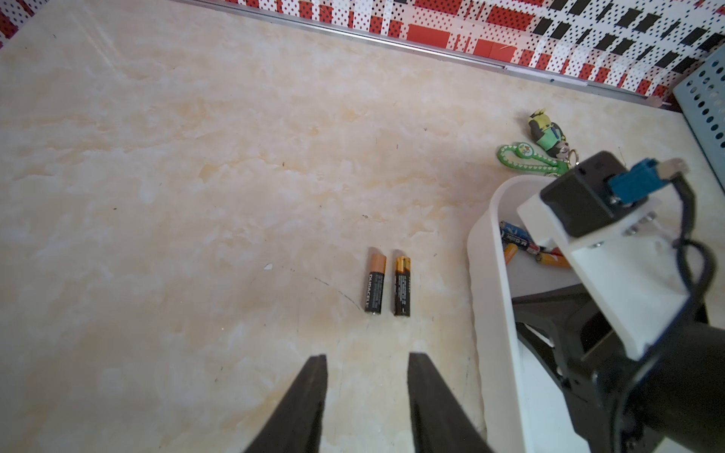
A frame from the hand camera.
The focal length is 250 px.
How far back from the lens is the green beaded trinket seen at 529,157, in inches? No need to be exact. 13 inches
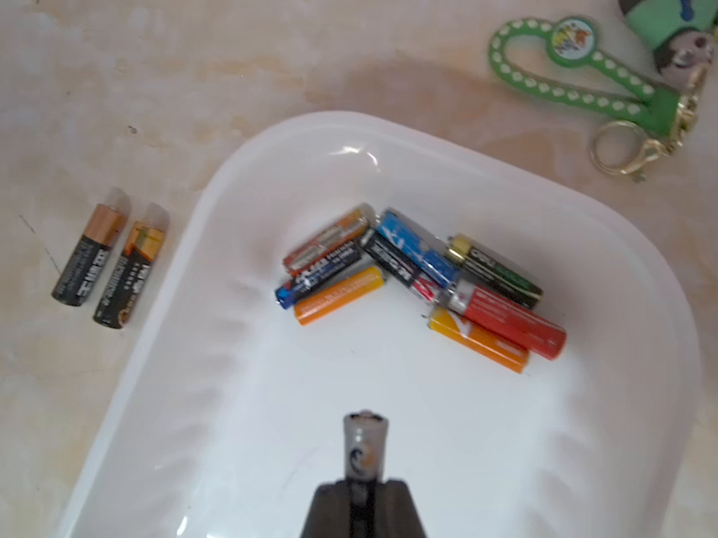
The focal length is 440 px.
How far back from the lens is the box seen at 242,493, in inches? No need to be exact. 8 inches
